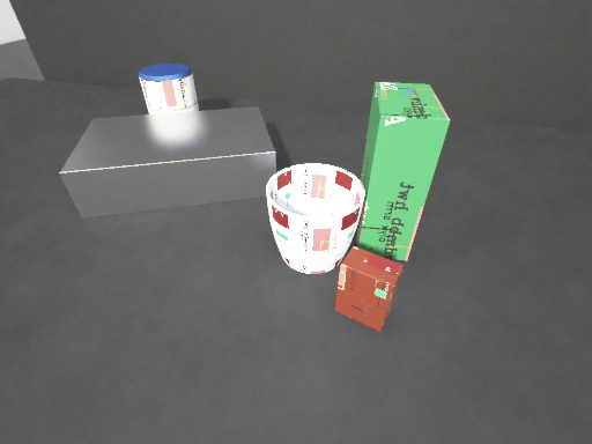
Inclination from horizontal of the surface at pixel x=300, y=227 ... 88°
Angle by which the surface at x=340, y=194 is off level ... 84°
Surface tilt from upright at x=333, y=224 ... 2°
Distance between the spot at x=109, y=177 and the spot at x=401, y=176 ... 0.306 m
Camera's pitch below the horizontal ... 39°
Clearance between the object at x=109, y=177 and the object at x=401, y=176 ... 0.101 m
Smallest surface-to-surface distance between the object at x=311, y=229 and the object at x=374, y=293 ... 0.018 m
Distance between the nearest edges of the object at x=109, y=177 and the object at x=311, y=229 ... 0.065 m
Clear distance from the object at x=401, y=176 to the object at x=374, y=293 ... 0.049 m
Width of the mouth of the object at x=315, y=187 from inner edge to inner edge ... 0.085 m
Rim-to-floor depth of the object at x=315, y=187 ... 0.076 m
